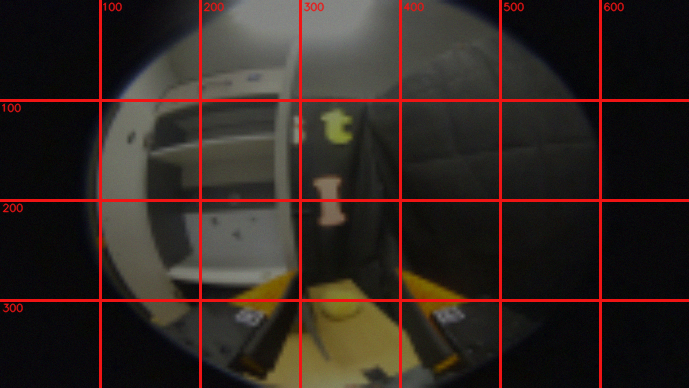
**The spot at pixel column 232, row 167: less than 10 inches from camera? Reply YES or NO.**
NO

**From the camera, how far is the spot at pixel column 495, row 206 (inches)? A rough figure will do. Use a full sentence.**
The spot at pixel column 495, row 206 appears at a camera distance of 15 inches.

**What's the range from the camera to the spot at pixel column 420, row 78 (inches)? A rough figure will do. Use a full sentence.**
Relative to the camera, the spot at pixel column 420, row 78 sits at a depth of 23 inches.

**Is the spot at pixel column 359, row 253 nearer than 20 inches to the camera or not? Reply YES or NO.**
NO

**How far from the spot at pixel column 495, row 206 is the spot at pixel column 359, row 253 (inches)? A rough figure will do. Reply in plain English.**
Straight-line distance, the spot at pixel column 359, row 253 to the spot at pixel column 495, row 206: 33 inches.

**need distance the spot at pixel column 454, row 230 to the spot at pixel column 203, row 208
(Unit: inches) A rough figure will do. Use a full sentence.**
The 3D distance between the spot at pixel column 454, row 230 and the spot at pixel column 203, row 208 comes to 38 inches.

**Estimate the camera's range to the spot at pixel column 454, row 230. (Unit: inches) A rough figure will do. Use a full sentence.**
The image puts the spot at pixel column 454, row 230 at a depth of 22 inches.

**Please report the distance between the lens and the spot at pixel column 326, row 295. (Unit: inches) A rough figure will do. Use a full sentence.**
From where the picture was taken, the spot at pixel column 326, row 295 is about 25 inches away.

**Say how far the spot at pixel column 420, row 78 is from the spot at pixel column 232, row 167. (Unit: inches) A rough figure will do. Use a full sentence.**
Measured in 3D, the distance from the spot at pixel column 420, row 78 to the spot at pixel column 232, row 167 is 37 inches.

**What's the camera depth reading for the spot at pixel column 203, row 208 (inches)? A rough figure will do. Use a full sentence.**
The spot at pixel column 203, row 208 lies at roughly 19 inches from the camera.

